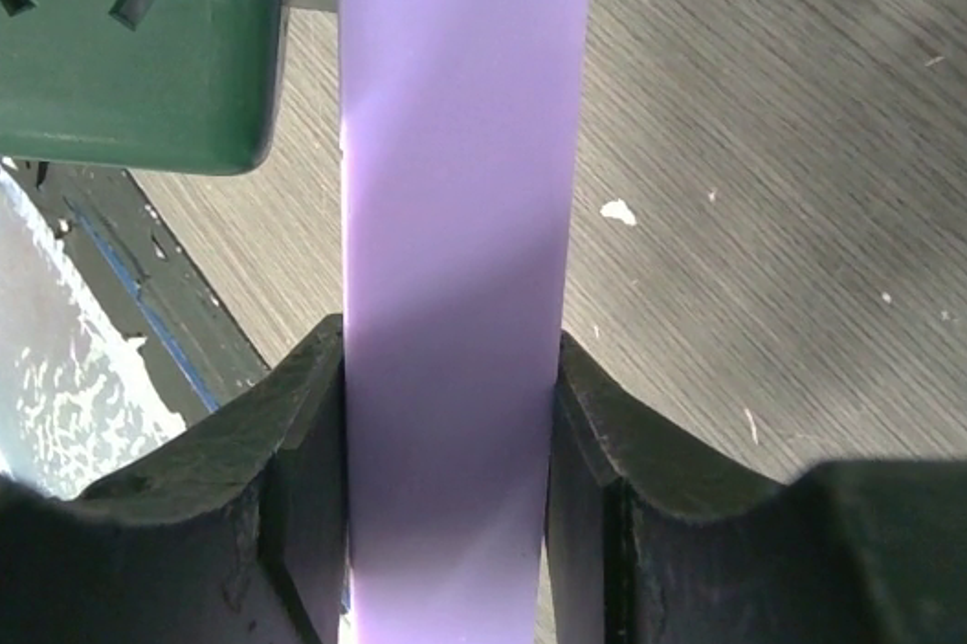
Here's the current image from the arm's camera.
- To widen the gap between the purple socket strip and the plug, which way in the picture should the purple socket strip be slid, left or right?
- Right
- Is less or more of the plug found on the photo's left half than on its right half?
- More
